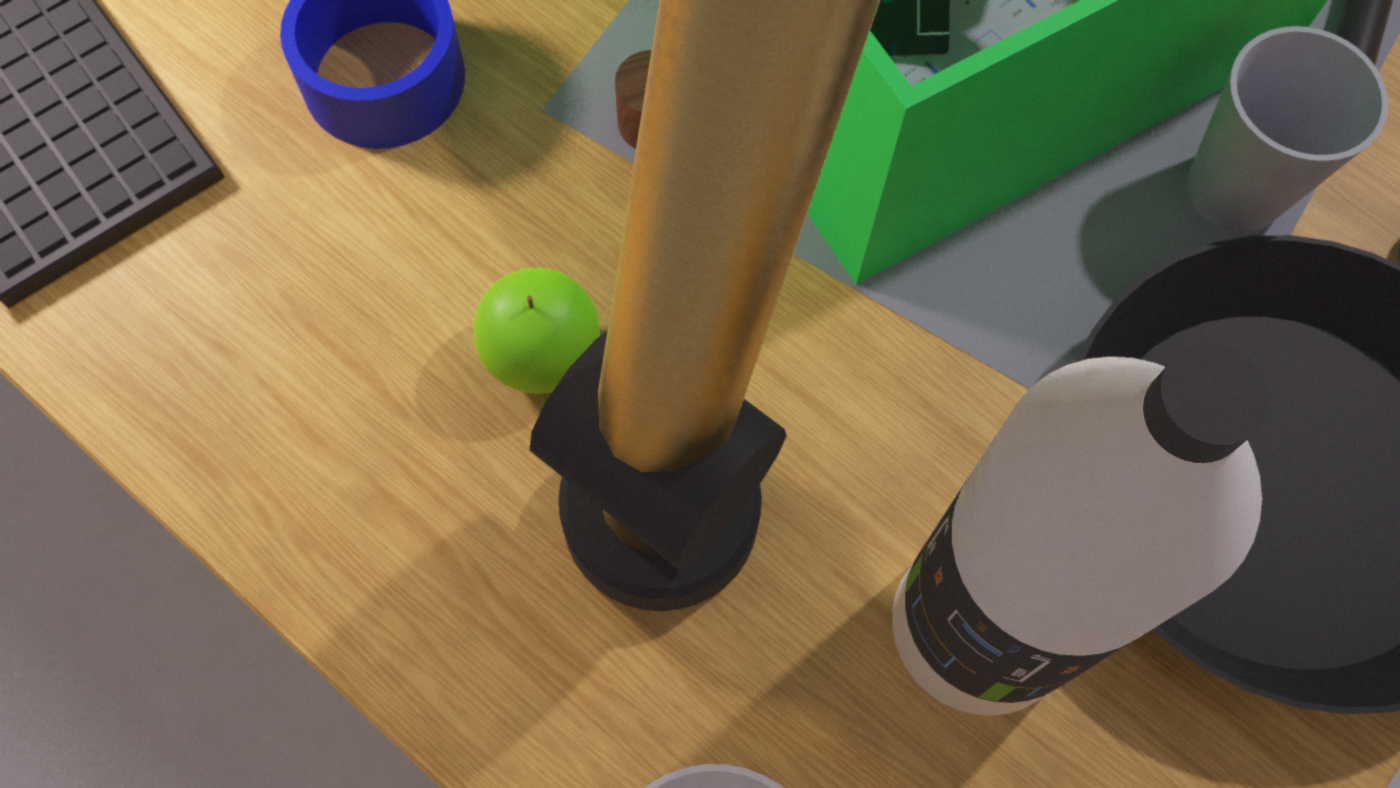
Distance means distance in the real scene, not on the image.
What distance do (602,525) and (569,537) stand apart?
0.017 metres

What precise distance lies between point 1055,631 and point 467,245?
39.4cm

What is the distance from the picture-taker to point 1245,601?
67.7 cm

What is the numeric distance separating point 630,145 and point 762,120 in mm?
407

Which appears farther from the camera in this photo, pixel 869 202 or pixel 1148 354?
pixel 1148 354

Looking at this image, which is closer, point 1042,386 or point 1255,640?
point 1042,386

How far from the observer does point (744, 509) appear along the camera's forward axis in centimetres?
65.8

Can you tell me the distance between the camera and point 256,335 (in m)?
0.724

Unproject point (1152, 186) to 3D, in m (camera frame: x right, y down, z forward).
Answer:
(0.250, -0.114, 0.765)

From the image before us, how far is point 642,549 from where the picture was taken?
646mm

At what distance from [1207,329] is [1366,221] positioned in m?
0.119

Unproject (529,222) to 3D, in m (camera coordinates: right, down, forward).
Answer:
(-0.092, -0.093, 0.750)

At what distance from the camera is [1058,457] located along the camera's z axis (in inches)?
17.07

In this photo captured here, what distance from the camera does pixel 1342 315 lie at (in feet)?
2.371

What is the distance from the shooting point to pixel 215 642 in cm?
137.7

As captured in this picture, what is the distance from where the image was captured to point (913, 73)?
77.1 cm
